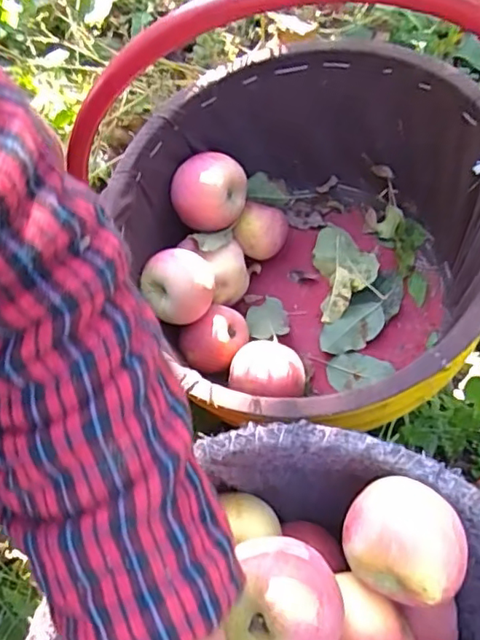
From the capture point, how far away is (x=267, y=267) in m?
0.701

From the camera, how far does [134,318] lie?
256mm

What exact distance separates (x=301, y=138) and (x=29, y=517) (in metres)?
0.547

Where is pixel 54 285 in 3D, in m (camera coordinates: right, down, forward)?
(-0.073, -0.013, 0.221)

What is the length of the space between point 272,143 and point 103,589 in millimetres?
557

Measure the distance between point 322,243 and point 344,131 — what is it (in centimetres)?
12.2

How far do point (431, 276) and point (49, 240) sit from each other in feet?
1.758

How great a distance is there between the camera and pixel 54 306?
0.219 meters

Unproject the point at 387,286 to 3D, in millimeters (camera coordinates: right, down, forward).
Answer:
(162, -34, 656)

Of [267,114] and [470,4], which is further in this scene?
[267,114]

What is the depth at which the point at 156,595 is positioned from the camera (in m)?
0.236

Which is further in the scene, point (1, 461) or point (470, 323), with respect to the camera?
point (470, 323)

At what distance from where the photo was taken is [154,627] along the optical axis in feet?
0.764

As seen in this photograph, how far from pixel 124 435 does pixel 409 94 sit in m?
0.503

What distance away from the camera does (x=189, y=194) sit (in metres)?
0.611

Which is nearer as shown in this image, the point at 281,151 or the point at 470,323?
the point at 470,323

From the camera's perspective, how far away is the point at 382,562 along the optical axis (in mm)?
375

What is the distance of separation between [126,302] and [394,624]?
0.318 metres

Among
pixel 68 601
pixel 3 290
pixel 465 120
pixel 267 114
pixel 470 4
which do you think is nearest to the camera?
pixel 3 290

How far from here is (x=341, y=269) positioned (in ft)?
2.188

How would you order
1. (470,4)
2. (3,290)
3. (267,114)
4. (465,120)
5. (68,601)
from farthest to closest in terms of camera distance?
1. (267,114)
2. (465,120)
3. (470,4)
4. (68,601)
5. (3,290)

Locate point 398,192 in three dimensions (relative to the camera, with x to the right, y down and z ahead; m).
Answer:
(0.177, -0.142, 0.677)

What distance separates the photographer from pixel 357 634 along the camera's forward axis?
1.274 feet
